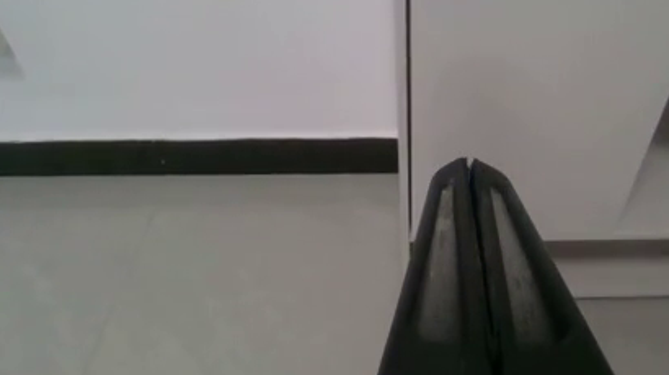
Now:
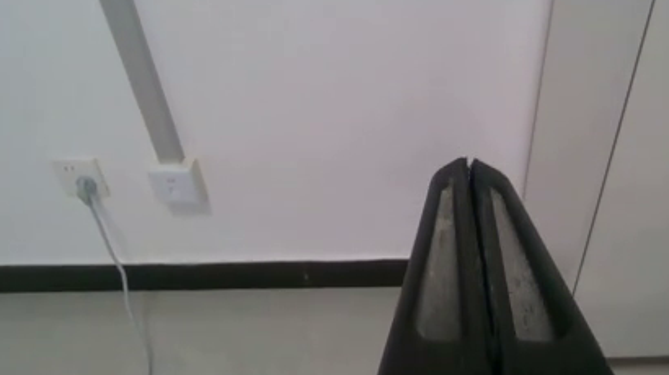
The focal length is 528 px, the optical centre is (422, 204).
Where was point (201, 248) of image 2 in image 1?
[21, 121]
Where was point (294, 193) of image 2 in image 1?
[113, 47]
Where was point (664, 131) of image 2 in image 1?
out of view
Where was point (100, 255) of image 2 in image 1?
out of view
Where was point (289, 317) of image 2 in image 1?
[131, 204]
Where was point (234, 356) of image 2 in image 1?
[57, 245]
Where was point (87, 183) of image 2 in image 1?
out of view
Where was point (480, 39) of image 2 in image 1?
out of view
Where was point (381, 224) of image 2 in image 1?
[229, 91]
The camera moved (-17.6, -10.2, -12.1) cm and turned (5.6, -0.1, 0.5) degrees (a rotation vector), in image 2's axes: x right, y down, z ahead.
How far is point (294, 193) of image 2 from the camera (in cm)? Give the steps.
Same point in image 1: (113, 47)
Lens distortion: small
Corrected for the turn = (113, 47) rotated by (-5.6, 0.1, -0.5) degrees = (120, 104)
Disparity in x = 120 - 294 = -174 px
Pixels from centre = 120 - 422 = -302 px
Depth = (focal length * move right - pixels from centre * move ahead) / disparity = (528 * (-17.6) - (-302) * (-12.1)) / (-174) = (-9292.8 - 3654.2) / (-174) = -12947 / (-174) = 74.4 cm
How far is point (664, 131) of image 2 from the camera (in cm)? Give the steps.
Same point in image 1: out of view, so can't triangulate
Depth: about 43.0 cm
